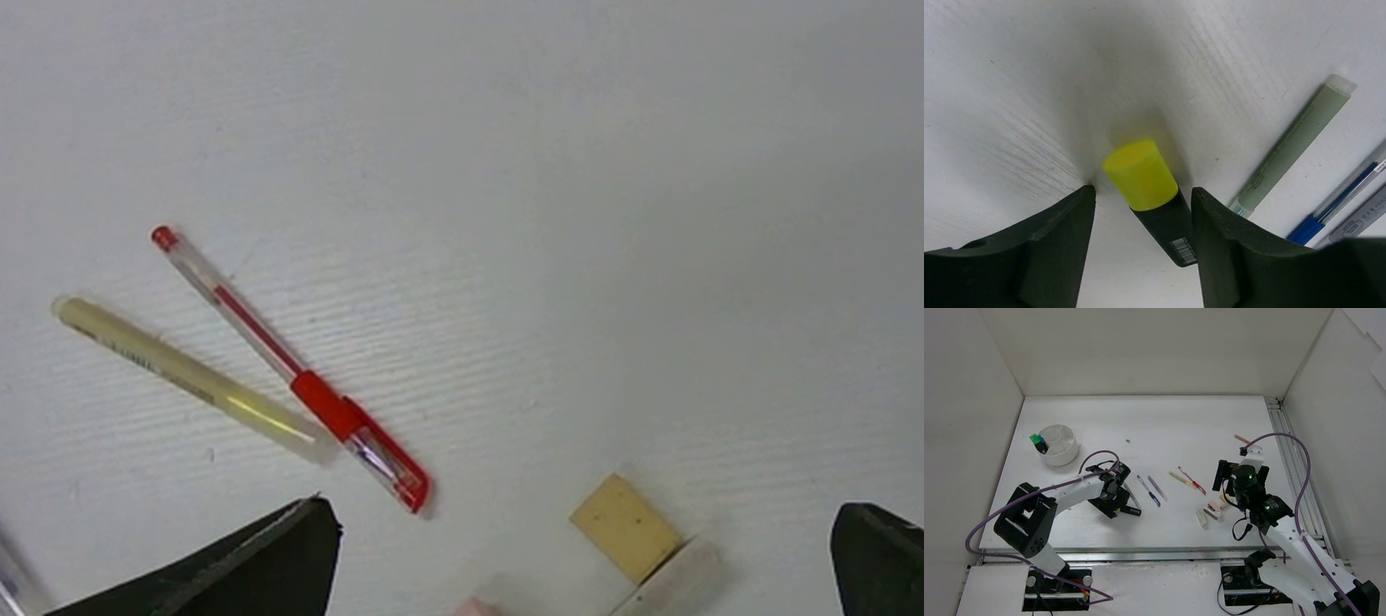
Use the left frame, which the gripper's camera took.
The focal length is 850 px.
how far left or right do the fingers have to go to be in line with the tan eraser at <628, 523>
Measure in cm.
That's 1.6 cm to the right.
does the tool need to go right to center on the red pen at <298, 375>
No.
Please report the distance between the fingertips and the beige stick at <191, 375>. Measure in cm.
It's 20.9 cm.
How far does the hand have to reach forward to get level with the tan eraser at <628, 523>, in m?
The tan eraser at <628, 523> is 0.071 m ahead.
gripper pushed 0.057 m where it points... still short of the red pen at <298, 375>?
Yes.
